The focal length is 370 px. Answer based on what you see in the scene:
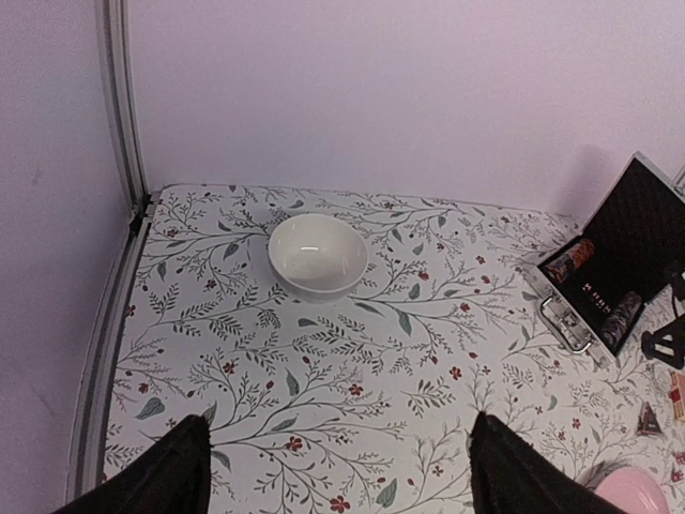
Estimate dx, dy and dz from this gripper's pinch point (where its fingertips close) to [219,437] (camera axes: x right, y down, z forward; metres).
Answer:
(-0.117, 0.130, 0.220)

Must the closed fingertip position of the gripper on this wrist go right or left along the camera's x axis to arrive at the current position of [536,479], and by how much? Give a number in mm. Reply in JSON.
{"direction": "right", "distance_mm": 41}

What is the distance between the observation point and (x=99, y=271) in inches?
16.60

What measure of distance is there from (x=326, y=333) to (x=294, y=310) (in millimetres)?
49

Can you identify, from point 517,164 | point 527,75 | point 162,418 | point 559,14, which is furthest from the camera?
point 517,164

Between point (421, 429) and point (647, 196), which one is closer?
point (421, 429)

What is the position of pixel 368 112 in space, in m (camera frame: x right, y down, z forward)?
(0.042, -0.199, 0.496)

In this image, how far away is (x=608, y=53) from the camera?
42.1cm

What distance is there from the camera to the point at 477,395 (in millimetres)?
395

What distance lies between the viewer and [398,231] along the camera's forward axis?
1.835 ft

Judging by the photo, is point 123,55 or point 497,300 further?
point 497,300

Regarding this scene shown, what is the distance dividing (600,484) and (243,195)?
64.4 cm

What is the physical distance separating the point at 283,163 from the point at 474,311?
35.7cm

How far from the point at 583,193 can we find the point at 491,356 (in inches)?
18.82

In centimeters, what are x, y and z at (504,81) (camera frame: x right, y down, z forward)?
(24.8, -25.6, 46.9)

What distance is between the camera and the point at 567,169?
1.997ft

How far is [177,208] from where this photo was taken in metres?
0.504

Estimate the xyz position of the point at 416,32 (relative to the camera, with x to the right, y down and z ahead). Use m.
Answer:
(0.101, -0.286, 0.410)

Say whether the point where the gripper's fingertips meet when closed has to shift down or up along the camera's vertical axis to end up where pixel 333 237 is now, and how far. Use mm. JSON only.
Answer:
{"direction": "up", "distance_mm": 71}

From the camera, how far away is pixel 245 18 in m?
0.372

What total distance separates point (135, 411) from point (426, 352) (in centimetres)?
33.7

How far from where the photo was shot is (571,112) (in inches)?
20.13

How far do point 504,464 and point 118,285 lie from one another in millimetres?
512

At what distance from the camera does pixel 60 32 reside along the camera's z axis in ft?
0.806

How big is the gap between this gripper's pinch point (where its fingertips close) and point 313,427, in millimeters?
278

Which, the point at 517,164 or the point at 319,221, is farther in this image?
the point at 517,164

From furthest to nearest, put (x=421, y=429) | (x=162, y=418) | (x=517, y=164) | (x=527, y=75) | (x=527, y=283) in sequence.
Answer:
1. (x=517, y=164)
2. (x=527, y=283)
3. (x=527, y=75)
4. (x=421, y=429)
5. (x=162, y=418)
